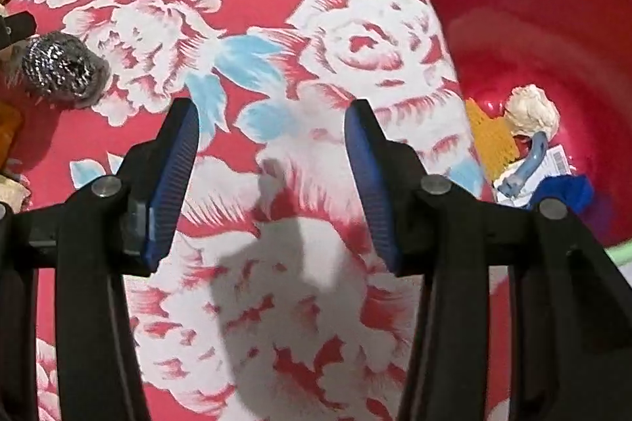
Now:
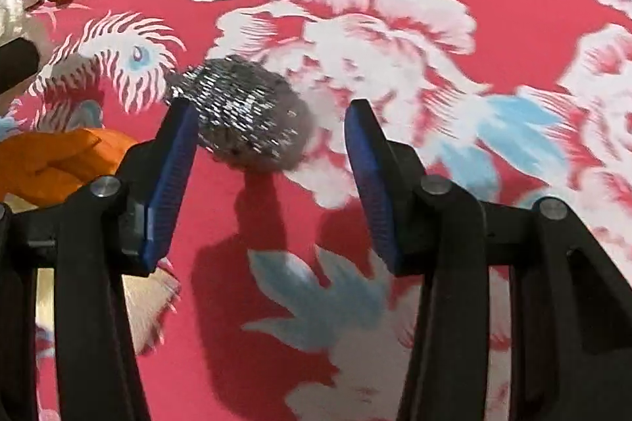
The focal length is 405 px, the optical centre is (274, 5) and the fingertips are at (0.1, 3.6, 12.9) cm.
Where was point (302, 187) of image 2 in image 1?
[101, 114]
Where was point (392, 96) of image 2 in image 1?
[160, 47]
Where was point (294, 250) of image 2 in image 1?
[94, 157]
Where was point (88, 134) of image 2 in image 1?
out of view
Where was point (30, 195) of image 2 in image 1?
out of view
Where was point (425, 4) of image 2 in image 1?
out of view
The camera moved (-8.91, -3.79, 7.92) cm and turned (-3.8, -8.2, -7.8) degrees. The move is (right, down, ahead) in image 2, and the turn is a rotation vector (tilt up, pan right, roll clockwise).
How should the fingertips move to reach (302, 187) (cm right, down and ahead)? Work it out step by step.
Match in image 1: (101, 114)
Lens distortion: too large to triangulate
Depth by eye ≈ 15.5 cm
Right of the camera ≈ 1.2 cm
Down from the camera ≈ 7.5 cm
From the fingertips = (right, down, depth) − fingertips = (1.2, 7.5, 15.5) − (0.1, 3.6, 12.9) = (1.1, 3.9, 2.6) cm
Is that point where the fingertips would close? no
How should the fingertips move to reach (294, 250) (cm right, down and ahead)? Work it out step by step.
Match in image 1: (94, 157)
Lens distortion: too large to triangulate
Depth by eye ≈ 13.9 cm
Right of the camera ≈ 0.8 cm
Down from the camera ≈ 9.7 cm
From the fingertips = (right, down, depth) − fingertips = (0.8, 9.7, 13.9) − (0.1, 3.6, 12.9) = (0.7, 6.1, 1.0) cm
Is that point where the fingertips would close? no
